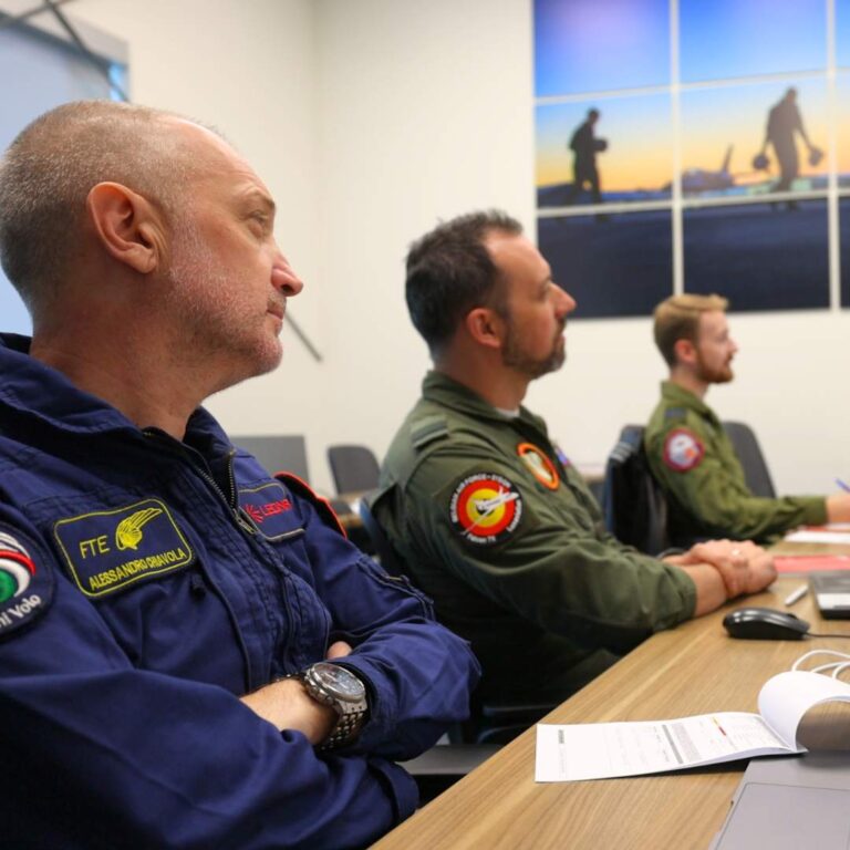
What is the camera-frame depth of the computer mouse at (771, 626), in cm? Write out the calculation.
Edge pixels: (722, 623), (809, 625)
Real size parallel to the image plane ≈ 12.1 cm
Size in the image = sqrt((809 - 722)^2 + (625 - 623)^2) = 87 px
Focal length ≈ 1010 px
Depth = focal length * real size / size in the image = 1010 * 12.1 / 87 = 140.5 cm
